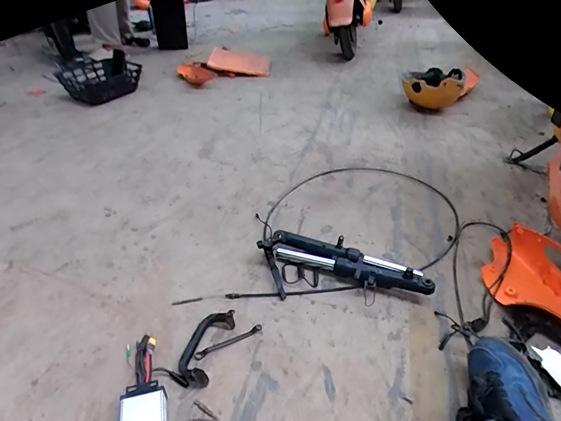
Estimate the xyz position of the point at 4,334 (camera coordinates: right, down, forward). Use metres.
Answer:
(-0.531, 0.238, 0.723)

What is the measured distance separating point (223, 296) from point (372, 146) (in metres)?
0.812

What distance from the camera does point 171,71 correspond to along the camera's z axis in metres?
2.176

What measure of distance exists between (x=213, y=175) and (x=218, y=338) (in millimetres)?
605

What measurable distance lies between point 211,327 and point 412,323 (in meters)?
0.417

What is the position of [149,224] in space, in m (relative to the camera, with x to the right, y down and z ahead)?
(-0.361, 0.038, 1.034)

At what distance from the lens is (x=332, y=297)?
83.5 centimetres

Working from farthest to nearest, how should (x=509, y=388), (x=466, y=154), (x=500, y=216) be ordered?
1. (x=466, y=154)
2. (x=500, y=216)
3. (x=509, y=388)

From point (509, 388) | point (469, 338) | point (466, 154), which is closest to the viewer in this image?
point (509, 388)

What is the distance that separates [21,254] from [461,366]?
101.0cm

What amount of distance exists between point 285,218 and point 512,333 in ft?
1.926

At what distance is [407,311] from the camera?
0.811 metres

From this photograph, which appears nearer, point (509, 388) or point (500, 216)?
point (509, 388)

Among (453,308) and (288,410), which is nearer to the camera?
(288,410)

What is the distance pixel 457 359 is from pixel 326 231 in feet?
1.428

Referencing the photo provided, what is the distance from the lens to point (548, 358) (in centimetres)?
69.3

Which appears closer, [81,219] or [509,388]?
[509,388]

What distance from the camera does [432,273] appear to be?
892 mm

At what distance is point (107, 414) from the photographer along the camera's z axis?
635 millimetres

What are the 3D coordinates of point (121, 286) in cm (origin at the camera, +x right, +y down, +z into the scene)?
(-35.7, 16.9, 84.2)

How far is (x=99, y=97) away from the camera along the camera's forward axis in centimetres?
152.5

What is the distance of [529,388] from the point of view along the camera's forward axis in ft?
1.905

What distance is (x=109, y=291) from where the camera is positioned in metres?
0.831
